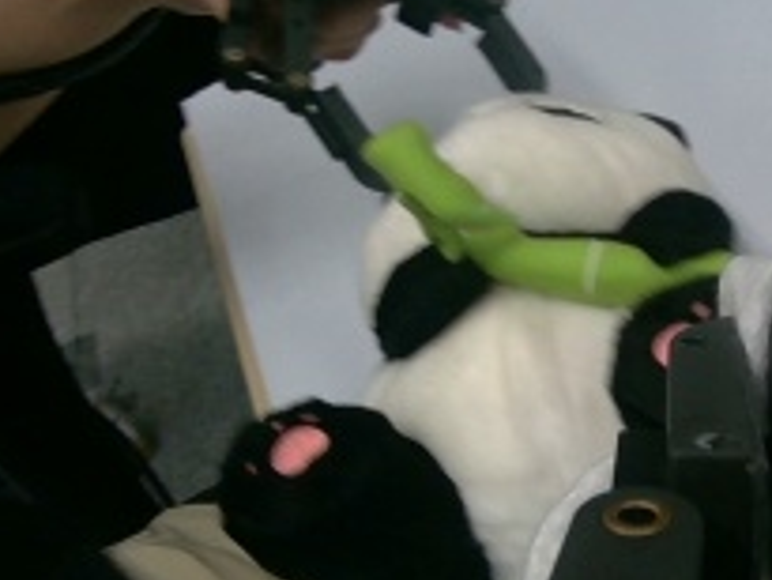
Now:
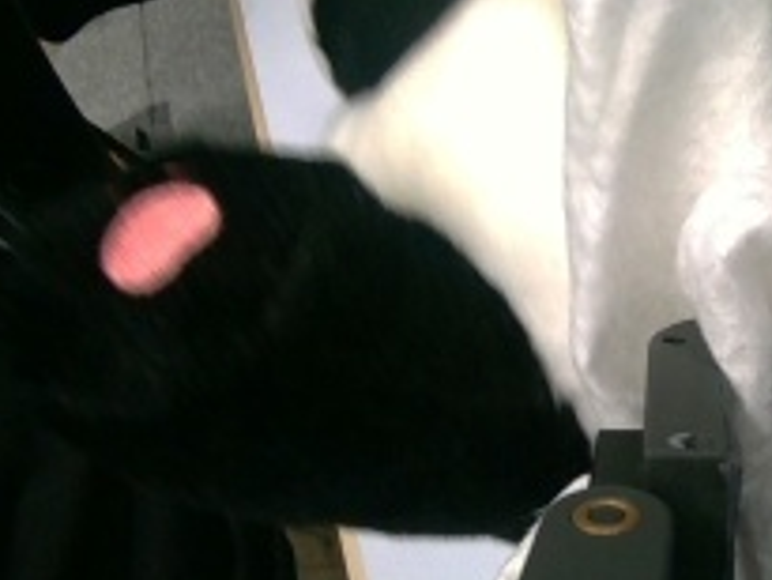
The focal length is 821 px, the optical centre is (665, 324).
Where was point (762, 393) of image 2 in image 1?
hidden
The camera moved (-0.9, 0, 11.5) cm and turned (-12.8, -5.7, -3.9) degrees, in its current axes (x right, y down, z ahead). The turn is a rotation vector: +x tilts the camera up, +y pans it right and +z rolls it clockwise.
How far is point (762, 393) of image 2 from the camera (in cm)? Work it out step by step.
Match in image 1: hidden, so can't triangulate
Depth ≈ 9.7 cm
